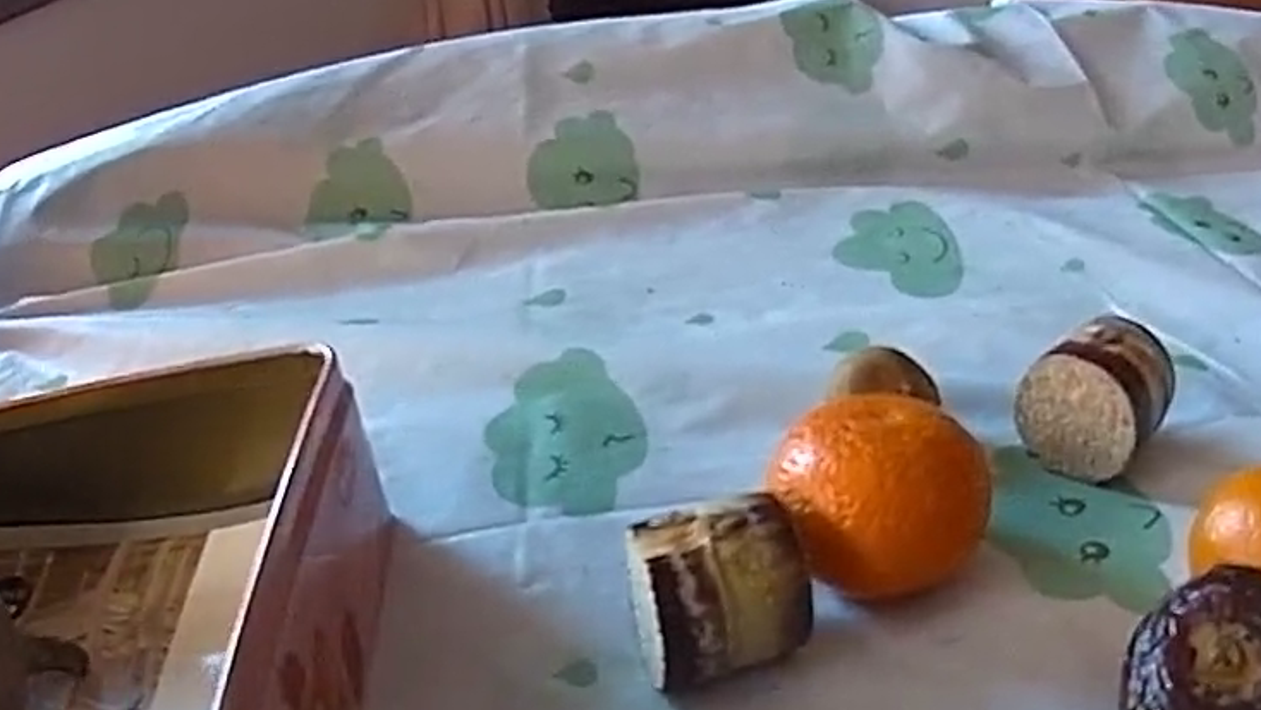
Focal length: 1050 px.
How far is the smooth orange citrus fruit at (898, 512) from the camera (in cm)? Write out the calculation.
Real size: about 4.4 cm
Edges: (836, 397), (937, 583)
Size in the image = sqrt((937 - 836)^2 + (583 - 397)^2) = 212 px
Distance from the camera = focal length * real size / size in the image = 1050 * 4.4 / 212 = 21.8 cm
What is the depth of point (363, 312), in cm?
33.4
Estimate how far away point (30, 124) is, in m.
1.07
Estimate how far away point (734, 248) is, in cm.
36.7
